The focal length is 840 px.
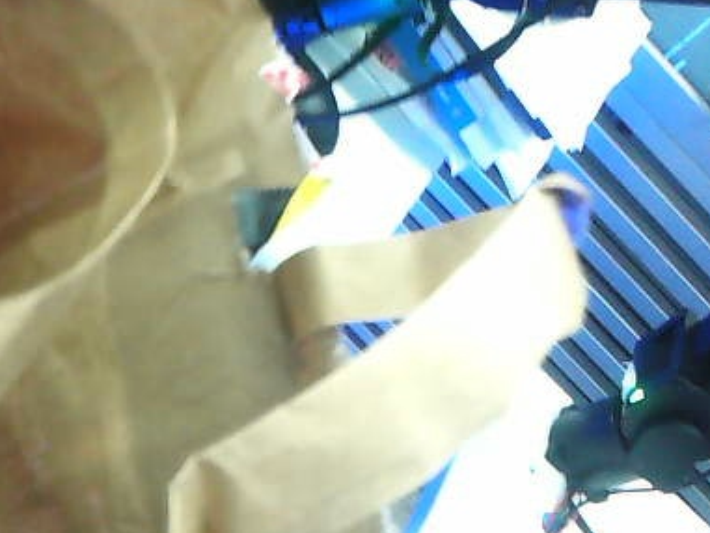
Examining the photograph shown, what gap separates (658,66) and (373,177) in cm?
44.3

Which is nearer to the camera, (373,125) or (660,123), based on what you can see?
(373,125)

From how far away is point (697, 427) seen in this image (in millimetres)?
512

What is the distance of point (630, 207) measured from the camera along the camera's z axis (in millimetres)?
1046

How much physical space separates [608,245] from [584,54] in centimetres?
45.3

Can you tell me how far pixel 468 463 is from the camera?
58.3 centimetres

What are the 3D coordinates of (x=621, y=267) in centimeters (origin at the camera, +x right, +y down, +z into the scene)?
(33.3, 0.2, 110.5)

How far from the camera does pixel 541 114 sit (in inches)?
25.64

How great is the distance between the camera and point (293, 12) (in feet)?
1.34

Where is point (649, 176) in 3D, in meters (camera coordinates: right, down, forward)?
(0.336, -0.104, 1.013)

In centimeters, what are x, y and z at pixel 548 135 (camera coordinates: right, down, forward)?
(14.6, -9.9, 66.0)

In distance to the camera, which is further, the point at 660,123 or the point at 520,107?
the point at 660,123

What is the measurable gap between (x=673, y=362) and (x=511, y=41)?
23.0 cm

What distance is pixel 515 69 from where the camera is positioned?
25.33 inches

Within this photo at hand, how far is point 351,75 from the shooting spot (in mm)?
691

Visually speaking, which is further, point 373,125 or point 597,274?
point 597,274

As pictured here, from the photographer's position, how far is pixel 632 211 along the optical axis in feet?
3.44

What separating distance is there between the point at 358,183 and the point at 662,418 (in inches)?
10.47

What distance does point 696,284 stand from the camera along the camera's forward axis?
1069mm

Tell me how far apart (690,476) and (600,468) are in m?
0.06

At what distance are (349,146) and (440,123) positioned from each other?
0.285 ft
